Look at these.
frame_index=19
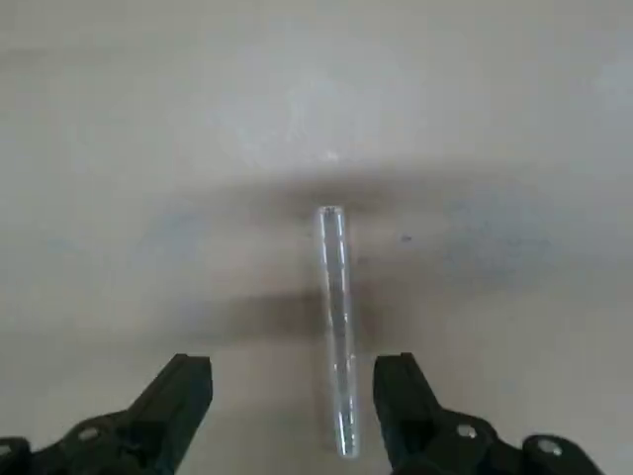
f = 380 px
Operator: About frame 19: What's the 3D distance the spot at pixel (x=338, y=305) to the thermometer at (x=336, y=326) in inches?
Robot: 0.6
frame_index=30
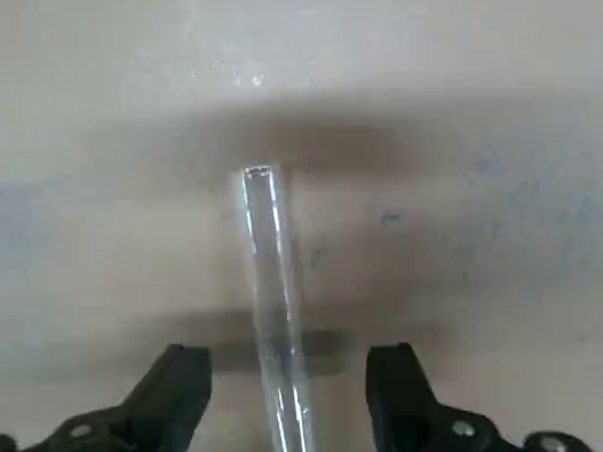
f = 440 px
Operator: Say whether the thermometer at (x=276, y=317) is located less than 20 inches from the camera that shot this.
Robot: Yes.
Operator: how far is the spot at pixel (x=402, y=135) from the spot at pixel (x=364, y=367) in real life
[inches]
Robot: 3.8
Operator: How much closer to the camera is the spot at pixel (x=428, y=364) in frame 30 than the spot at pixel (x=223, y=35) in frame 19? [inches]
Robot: 1.7
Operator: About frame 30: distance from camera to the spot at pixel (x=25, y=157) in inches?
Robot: 6.6
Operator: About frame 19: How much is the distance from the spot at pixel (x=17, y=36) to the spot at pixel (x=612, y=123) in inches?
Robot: 14.4
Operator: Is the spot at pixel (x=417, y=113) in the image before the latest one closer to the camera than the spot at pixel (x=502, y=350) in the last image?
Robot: No.
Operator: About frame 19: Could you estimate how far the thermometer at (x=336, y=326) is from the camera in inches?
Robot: 10.3
